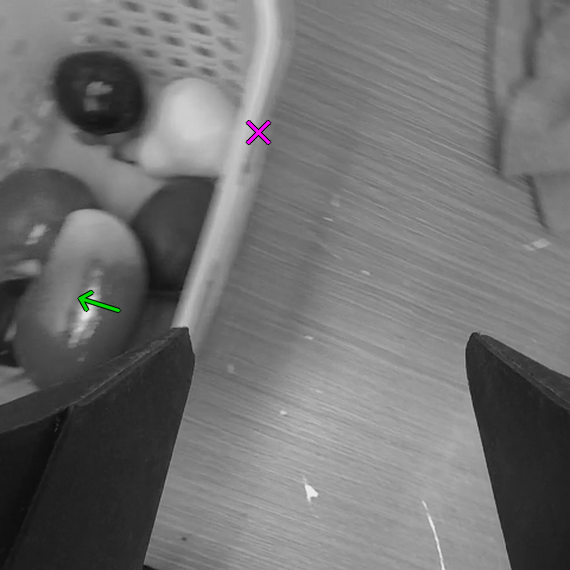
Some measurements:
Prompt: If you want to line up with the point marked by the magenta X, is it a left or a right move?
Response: Left.

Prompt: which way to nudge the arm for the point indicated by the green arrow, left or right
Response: Left, that's it.

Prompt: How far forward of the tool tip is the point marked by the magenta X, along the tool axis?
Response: Close to 12.8 centimeters.

